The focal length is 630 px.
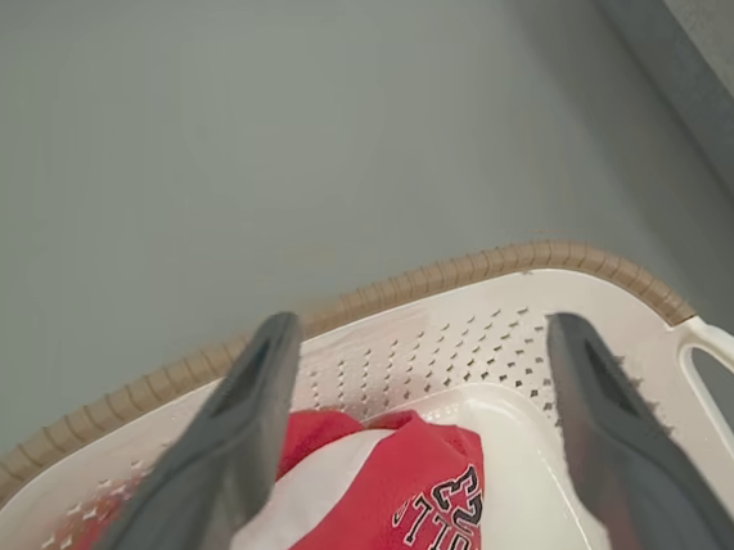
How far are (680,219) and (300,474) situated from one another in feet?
1.083

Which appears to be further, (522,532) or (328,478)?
(522,532)

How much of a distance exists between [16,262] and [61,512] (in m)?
0.195

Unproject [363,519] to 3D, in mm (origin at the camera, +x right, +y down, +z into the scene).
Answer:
(-2, 105, 262)

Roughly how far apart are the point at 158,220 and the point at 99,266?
0.145ft

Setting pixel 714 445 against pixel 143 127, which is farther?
pixel 143 127

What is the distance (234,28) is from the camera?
1.493 ft

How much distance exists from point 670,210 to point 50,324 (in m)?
0.413

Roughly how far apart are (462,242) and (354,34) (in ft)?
0.580

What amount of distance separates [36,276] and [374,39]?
0.278m

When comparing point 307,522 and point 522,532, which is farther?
point 522,532

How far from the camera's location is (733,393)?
39.6 cm

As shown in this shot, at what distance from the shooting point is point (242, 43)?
45.1cm

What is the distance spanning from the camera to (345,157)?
1.411 feet

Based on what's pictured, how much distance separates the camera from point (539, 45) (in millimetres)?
479

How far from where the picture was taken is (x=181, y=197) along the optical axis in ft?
1.330

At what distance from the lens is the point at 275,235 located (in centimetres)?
40.4

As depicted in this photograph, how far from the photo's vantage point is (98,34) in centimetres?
43.9

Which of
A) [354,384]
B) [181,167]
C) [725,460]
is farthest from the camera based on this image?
[181,167]

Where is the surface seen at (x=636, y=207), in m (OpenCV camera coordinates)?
(0.194, -0.049, 0.438)

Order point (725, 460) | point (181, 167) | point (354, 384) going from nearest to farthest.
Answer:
point (725, 460), point (354, 384), point (181, 167)

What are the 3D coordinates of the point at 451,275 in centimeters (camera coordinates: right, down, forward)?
(3.4, 0.0, 24.5)

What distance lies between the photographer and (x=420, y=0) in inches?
19.07
